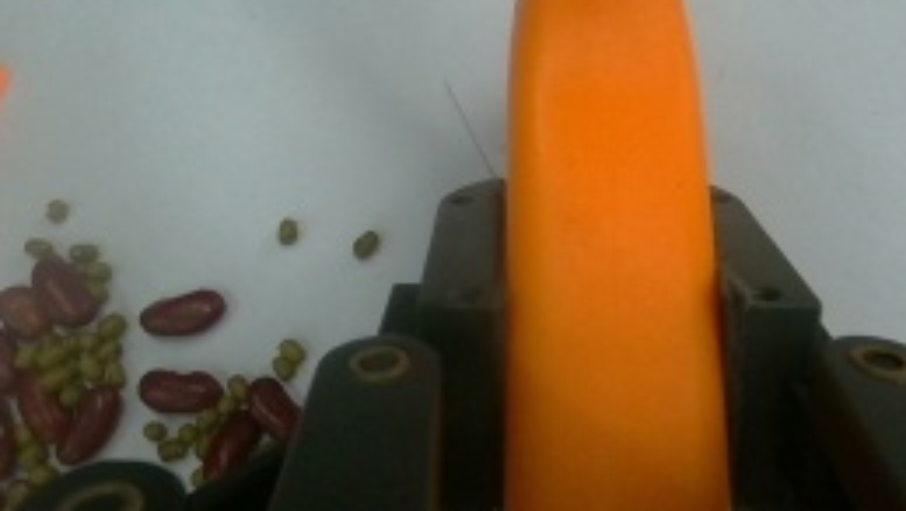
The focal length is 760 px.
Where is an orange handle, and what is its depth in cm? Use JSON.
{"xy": [617, 453], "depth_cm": 7.5}
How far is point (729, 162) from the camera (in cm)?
16.6
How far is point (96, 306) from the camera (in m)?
0.149
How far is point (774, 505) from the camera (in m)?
0.080
